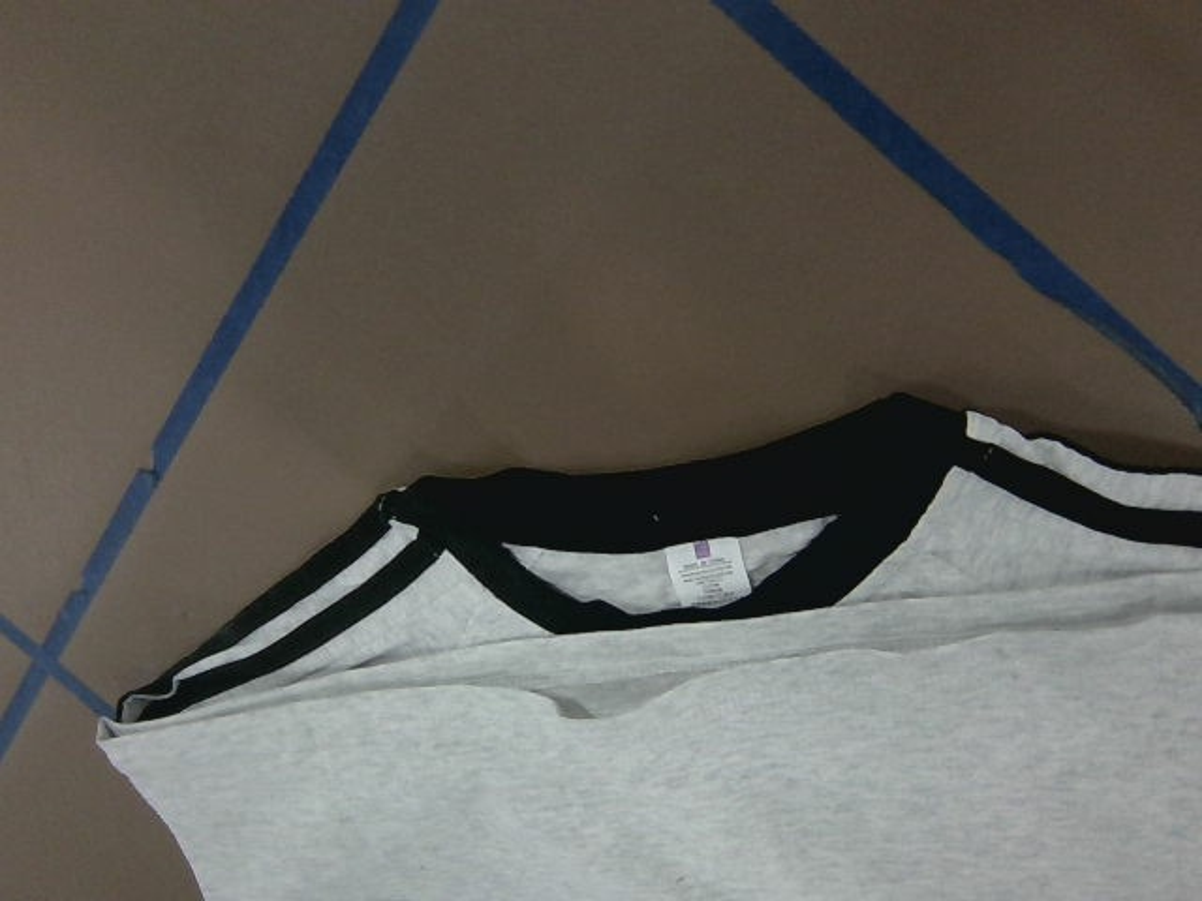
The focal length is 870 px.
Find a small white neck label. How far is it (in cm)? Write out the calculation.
Pixel: (705, 573)
Endpoints: (673, 583), (744, 564)
Size in pixels = √((744 − 673)² + (583 − 564)²) = 73 px
Real size ≈ 2.5 cm
Distance = focal length × real size ÷ size in pixels = 870 × 2.5 ÷ 73 = 29.8 cm
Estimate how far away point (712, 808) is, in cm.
32.4
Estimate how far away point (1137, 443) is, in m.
0.249
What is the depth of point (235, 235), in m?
0.295
